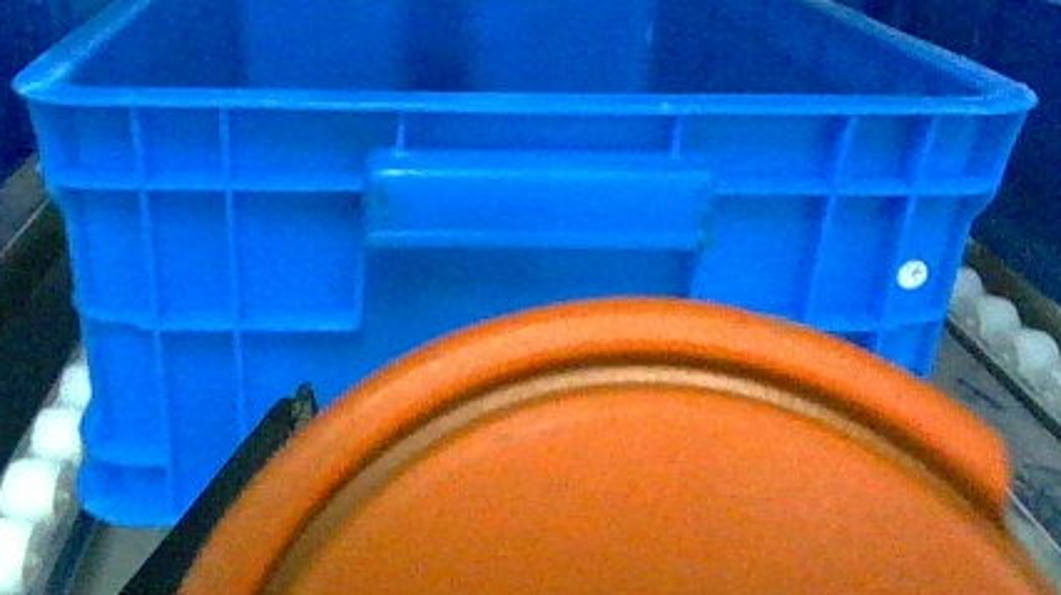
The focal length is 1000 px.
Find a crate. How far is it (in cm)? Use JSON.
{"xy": [516, 118], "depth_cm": 29.8}
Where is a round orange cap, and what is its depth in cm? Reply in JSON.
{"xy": [663, 578], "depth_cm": 7.9}
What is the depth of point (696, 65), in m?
0.61
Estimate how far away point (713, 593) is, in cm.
7.9
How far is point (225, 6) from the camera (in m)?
0.64
